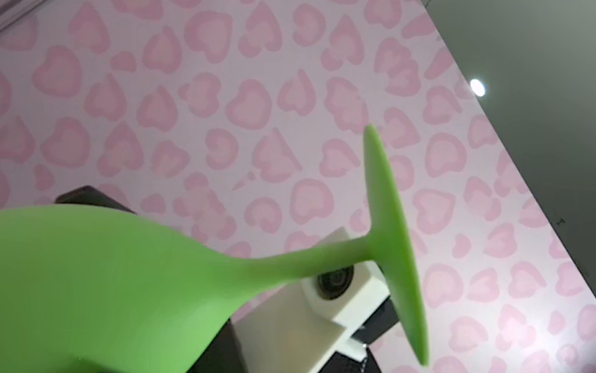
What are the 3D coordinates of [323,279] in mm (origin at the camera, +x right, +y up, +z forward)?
(11, -40, 222)

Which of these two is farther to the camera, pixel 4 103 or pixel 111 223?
pixel 4 103

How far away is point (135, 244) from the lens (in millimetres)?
154

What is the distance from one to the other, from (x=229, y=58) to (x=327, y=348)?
603mm

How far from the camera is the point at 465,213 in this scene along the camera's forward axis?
0.81 meters

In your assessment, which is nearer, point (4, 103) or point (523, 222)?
point (4, 103)

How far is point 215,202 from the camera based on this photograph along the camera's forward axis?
76.8cm

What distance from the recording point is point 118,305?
0.14 m

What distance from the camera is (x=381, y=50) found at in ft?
2.54

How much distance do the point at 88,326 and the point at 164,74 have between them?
2.131 ft

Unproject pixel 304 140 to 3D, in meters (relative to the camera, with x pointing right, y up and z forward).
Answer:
(0.009, 0.068, 0.774)

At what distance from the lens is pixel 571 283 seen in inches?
32.38

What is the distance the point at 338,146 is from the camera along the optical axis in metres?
0.78

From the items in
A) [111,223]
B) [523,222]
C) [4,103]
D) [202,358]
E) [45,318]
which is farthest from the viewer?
[523,222]

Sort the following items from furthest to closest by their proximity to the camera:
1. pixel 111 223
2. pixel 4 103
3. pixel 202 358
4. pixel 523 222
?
1. pixel 523 222
2. pixel 4 103
3. pixel 202 358
4. pixel 111 223

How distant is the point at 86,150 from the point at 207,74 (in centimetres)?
21.1

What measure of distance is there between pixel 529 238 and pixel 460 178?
15.5 centimetres

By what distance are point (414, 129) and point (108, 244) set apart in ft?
2.27

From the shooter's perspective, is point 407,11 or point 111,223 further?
point 407,11

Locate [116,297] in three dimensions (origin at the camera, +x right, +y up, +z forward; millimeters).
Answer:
(-54, -30, 144)

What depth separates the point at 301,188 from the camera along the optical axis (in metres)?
0.78

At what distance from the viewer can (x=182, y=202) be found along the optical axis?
76.3cm

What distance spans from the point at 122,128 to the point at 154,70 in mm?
96
